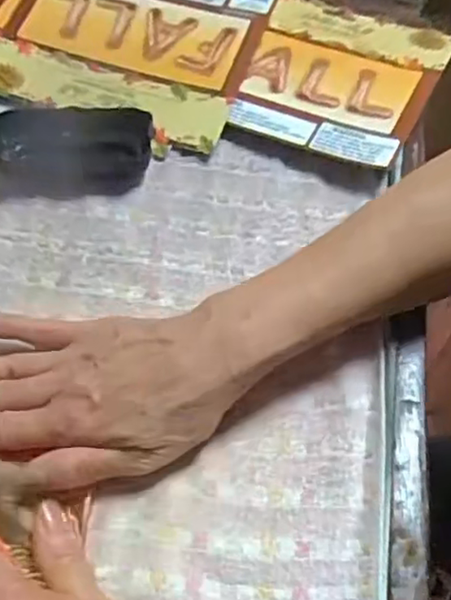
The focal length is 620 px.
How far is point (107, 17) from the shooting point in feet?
1.68

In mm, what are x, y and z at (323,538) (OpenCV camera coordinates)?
(52, 128, 318)

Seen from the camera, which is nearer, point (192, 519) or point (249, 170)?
point (192, 519)

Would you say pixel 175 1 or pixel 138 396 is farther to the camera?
pixel 175 1

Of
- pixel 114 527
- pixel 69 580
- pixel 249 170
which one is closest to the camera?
pixel 69 580

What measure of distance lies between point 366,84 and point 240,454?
298 millimetres

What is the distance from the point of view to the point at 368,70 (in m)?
0.50

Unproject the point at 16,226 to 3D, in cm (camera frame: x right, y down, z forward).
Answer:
(-14.1, -4.8, 42.1)

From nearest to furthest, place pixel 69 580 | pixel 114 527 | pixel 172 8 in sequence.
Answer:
1. pixel 69 580
2. pixel 114 527
3. pixel 172 8

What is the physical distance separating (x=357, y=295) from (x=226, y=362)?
76mm

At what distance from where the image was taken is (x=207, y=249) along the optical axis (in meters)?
0.42

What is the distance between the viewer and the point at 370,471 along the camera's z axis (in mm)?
339

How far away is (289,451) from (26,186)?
25.6cm

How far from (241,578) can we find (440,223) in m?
0.21

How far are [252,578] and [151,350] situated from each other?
0.429 feet

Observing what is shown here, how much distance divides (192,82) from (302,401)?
0.26 metres

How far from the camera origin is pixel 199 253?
1.368ft

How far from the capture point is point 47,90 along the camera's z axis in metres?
0.48

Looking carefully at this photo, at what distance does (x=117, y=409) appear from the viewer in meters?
0.31

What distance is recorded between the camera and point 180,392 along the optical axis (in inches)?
12.14

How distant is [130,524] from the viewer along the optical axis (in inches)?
12.61

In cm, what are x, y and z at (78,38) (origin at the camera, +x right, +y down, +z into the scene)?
(-11.3, -19.7, 49.7)
